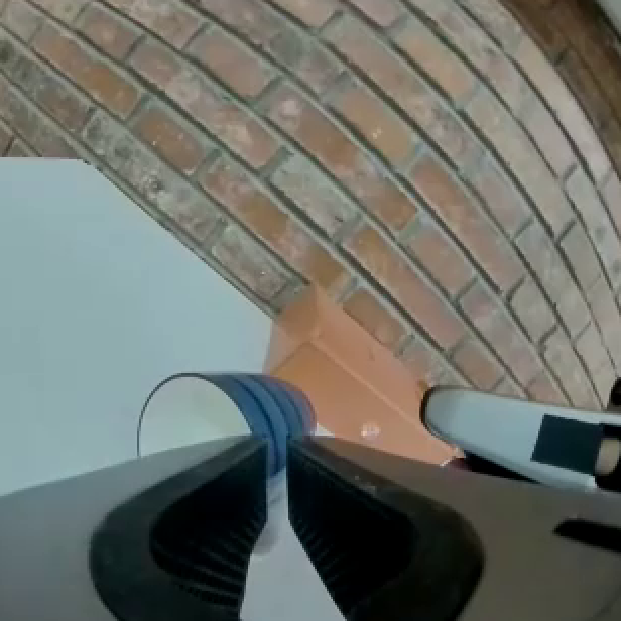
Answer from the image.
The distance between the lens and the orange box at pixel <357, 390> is 0.279 meters.
